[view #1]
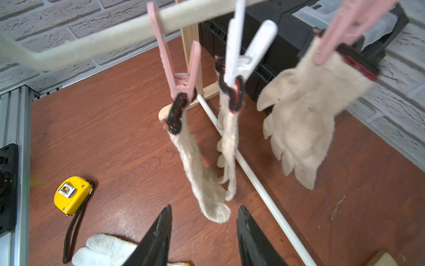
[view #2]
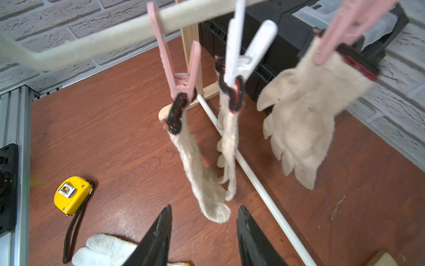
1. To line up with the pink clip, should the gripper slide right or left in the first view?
right
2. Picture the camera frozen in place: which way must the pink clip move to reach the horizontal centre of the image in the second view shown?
left
